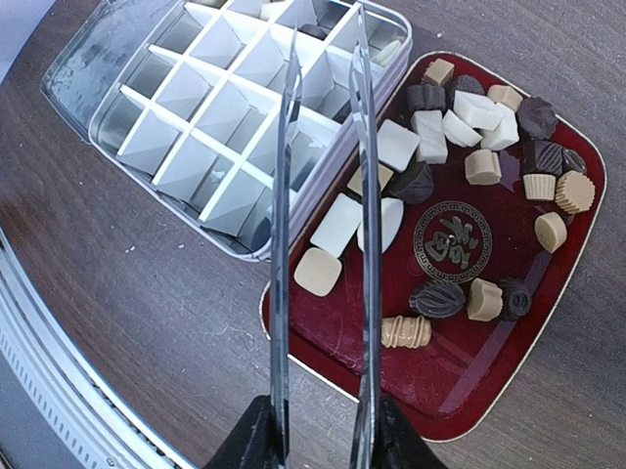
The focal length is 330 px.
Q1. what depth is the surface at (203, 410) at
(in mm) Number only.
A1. 225

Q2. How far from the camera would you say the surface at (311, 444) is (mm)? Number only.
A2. 210

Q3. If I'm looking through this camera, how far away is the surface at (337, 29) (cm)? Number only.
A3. 18.4

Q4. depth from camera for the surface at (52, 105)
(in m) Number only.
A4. 0.276

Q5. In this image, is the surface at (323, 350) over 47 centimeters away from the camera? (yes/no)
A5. no

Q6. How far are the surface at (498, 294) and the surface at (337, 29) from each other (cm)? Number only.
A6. 19.4

